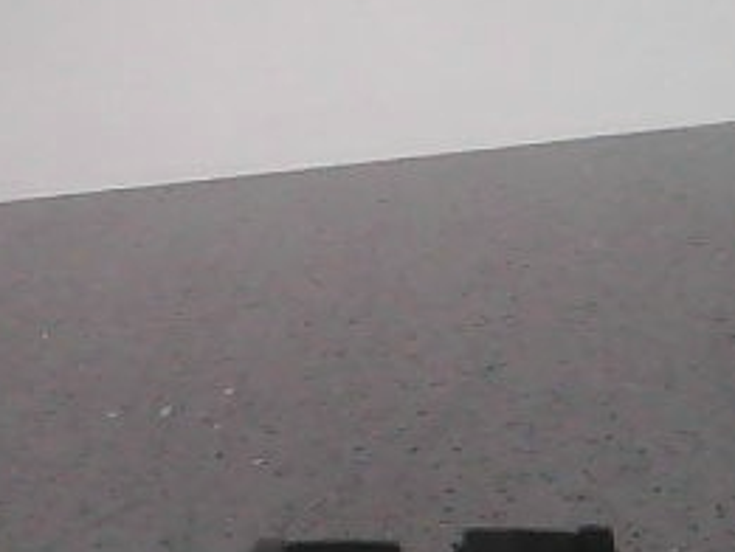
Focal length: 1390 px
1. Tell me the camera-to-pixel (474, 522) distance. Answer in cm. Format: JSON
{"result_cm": 36.6}
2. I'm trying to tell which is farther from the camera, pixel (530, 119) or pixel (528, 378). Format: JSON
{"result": "pixel (530, 119)"}
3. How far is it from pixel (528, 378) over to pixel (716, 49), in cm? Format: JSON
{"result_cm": 29.8}
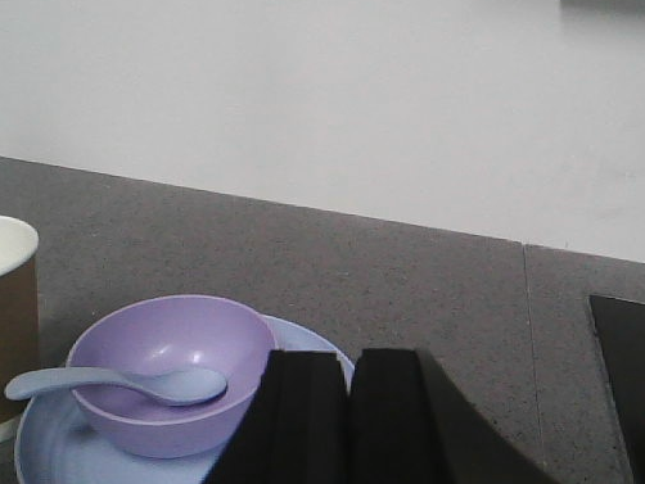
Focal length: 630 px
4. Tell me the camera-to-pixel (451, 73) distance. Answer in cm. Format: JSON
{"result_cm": 66.3}
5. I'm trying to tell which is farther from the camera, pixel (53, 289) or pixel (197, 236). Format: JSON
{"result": "pixel (197, 236)"}
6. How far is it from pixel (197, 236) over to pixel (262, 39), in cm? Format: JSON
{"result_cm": 22.8}
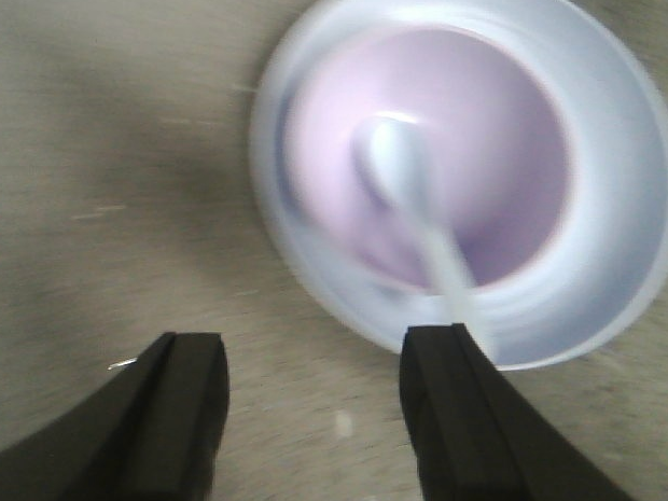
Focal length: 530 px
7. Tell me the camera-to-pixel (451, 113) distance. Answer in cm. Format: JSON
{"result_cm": 30.7}
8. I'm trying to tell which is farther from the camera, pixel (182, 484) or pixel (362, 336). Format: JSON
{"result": "pixel (362, 336)"}
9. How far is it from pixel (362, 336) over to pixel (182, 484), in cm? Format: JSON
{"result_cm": 23.7}
